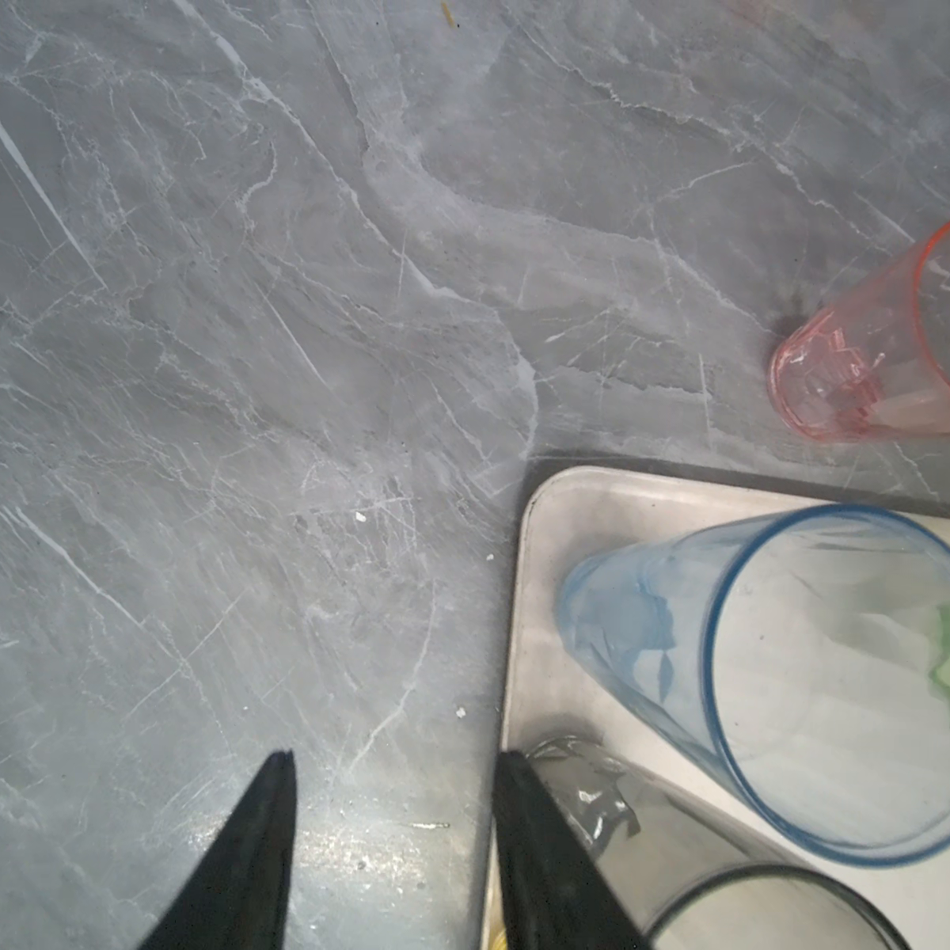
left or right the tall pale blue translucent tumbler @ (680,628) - Right.
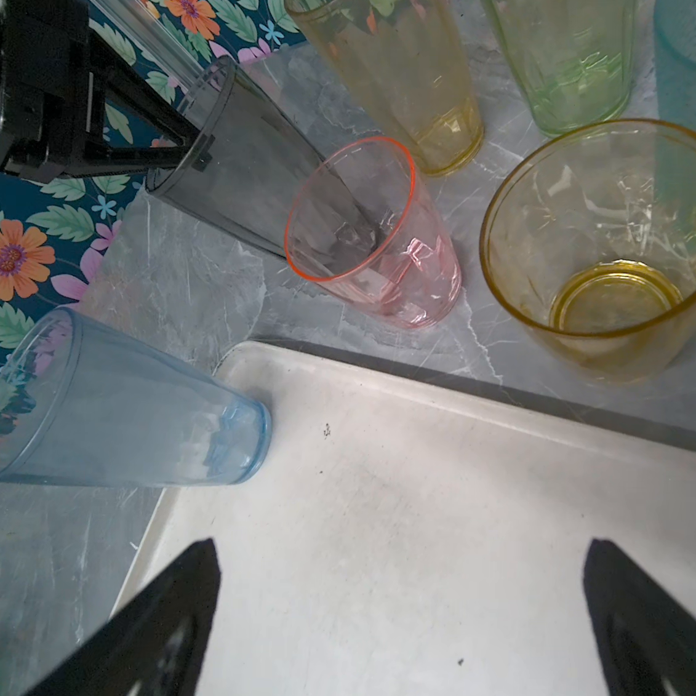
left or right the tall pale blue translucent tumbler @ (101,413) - Left.
